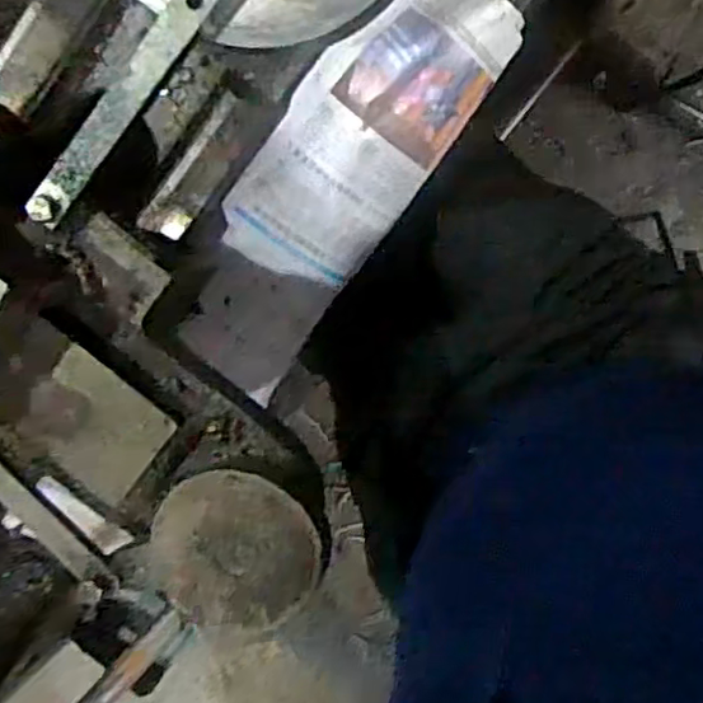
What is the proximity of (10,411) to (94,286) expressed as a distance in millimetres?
86

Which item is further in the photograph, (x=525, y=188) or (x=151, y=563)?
(x=525, y=188)

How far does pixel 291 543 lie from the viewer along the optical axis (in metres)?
0.457

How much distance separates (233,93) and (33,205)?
12.6 centimetres

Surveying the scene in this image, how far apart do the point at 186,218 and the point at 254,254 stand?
0.329 ft

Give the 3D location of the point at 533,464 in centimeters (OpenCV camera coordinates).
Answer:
(13.1, 7.9, 52.8)

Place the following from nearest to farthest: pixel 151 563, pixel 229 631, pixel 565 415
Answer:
pixel 151 563, pixel 565 415, pixel 229 631

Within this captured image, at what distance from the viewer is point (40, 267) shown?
1.594 ft

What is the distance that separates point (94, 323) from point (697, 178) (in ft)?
3.286

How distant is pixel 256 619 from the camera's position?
1.529 ft

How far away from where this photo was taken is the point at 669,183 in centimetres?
116.9

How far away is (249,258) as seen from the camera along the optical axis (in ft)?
1.919

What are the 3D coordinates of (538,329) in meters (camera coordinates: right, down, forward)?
(0.147, -0.018, 0.572)

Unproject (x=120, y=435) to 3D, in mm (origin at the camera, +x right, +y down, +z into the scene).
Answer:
(-125, 46, 473)

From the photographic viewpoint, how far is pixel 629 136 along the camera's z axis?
1161 millimetres

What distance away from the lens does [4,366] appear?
1.575 ft

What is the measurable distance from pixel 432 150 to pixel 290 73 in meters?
0.133

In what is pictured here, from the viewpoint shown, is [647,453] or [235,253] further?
[235,253]

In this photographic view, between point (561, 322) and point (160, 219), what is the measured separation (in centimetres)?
29.0

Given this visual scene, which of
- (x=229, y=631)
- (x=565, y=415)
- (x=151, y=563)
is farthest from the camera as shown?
(x=229, y=631)

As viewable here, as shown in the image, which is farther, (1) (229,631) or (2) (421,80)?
(1) (229,631)

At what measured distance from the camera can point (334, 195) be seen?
554mm

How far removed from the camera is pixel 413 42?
1.665ft
